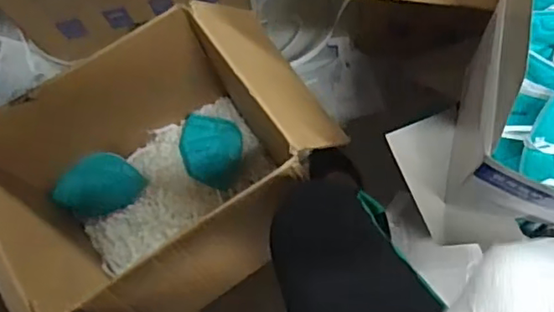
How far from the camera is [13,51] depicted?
4.130 feet

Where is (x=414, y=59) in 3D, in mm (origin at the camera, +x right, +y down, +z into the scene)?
(254, -179, 1029)

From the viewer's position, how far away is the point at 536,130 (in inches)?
20.28

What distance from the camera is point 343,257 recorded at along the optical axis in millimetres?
593

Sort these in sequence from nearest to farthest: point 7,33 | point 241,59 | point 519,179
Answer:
point 519,179 < point 241,59 < point 7,33

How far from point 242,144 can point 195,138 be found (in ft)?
0.264

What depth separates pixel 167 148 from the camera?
3.413 ft

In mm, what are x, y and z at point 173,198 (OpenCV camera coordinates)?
(-172, 71, 1024)

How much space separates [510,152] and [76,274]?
66.4cm

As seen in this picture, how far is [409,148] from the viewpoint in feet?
2.323

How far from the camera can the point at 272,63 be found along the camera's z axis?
0.849 meters

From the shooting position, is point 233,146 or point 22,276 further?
point 233,146

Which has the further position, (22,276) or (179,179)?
(179,179)

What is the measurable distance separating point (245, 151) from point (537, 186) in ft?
2.002

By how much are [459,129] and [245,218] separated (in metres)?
0.291

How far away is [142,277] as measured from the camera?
709 millimetres

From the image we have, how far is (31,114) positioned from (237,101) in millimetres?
334

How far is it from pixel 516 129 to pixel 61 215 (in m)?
0.763

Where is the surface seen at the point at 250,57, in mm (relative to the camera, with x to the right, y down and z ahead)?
(-35, -138, 807)

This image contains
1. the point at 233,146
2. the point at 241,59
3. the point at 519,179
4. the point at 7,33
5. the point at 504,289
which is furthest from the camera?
the point at 7,33

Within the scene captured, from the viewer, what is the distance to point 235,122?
1.059 metres

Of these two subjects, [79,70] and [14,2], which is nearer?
[79,70]

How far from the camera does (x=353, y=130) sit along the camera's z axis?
1.050 m
